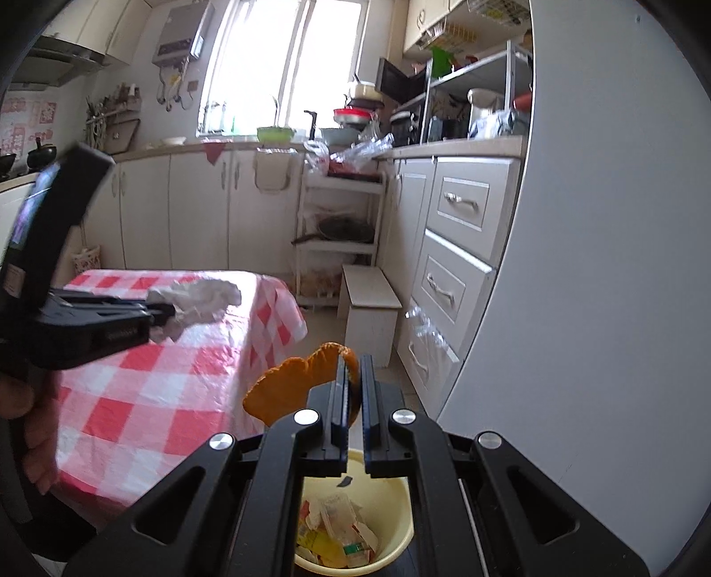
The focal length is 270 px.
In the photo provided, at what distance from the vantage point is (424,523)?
1.67 inches

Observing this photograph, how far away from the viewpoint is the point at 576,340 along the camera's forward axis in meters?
0.19

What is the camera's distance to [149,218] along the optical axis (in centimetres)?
117.9

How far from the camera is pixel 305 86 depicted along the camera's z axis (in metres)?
1.53

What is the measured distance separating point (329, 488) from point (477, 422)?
328 mm

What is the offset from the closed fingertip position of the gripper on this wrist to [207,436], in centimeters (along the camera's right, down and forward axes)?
(-13.6, 9.0, 7.2)

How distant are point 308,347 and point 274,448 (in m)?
1.02

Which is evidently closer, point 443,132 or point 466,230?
point 466,230

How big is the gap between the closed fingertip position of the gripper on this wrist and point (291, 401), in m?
0.04

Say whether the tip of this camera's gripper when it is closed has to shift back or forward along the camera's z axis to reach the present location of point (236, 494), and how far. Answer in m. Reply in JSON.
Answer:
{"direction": "back", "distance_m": 0.072}

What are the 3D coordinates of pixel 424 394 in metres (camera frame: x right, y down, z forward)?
(0.202, 0.282, 0.748)

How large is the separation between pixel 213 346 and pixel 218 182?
1.21 m

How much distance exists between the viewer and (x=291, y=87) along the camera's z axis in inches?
59.43

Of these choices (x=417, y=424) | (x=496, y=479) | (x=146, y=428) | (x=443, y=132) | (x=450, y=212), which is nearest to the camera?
(x=496, y=479)

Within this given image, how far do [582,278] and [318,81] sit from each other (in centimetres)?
212.0

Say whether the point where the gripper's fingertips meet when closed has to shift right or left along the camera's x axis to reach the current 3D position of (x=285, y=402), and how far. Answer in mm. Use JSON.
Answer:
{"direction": "left", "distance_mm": 37}

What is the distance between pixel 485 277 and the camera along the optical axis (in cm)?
51.4

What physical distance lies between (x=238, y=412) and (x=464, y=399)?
292 millimetres

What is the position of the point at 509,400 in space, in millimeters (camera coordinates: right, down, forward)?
(179, 119, 264)

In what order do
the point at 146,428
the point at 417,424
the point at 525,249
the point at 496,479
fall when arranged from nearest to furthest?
the point at 496,479, the point at 417,424, the point at 146,428, the point at 525,249

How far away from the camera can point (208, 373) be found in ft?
0.91

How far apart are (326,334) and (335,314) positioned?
0.18m

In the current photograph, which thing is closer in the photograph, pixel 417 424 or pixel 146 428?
pixel 417 424

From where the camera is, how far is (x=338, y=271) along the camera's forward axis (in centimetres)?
131.2

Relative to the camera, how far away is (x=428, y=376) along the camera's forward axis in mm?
731

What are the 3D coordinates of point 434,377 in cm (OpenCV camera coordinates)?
(21.4, 21.4, 69.4)
